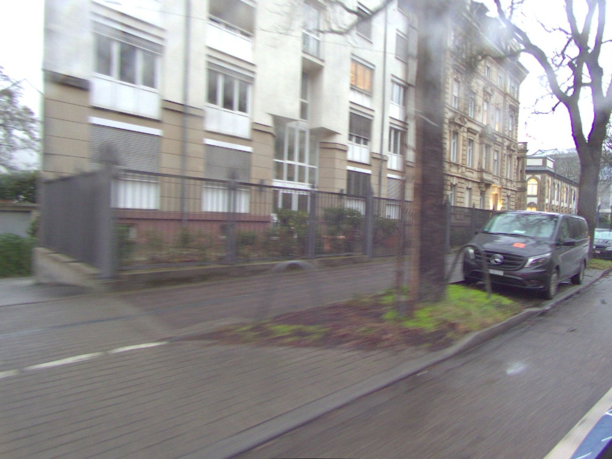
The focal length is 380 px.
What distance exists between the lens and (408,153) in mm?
5256

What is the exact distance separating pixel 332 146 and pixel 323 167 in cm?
112

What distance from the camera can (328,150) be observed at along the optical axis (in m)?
19.1

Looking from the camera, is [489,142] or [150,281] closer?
[150,281]

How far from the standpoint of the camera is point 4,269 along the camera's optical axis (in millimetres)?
15904

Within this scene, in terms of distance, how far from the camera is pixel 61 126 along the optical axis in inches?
430

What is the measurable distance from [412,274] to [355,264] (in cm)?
548

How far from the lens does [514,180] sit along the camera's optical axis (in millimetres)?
37434

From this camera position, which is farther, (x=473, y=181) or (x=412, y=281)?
(x=473, y=181)

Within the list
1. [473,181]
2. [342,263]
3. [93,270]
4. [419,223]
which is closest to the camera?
[419,223]

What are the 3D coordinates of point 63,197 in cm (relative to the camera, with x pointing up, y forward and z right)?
(72, 883, -557)

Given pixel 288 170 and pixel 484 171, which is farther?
pixel 484 171

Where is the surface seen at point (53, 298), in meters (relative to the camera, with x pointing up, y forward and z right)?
(-1.01, 5.86, -3.84)

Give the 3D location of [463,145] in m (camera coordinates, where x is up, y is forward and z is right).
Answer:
(6.32, 29.24, 12.30)

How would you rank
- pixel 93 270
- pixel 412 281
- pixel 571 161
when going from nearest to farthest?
1. pixel 412 281
2. pixel 93 270
3. pixel 571 161

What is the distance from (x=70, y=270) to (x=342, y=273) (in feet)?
18.9

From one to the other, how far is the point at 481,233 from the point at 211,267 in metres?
6.18

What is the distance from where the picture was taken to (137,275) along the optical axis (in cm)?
673

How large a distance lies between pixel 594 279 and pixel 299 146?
48.0ft

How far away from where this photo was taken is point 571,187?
5627 cm

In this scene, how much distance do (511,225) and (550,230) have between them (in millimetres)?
938

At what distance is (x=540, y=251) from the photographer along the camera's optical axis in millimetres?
7777

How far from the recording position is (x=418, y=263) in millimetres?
5972
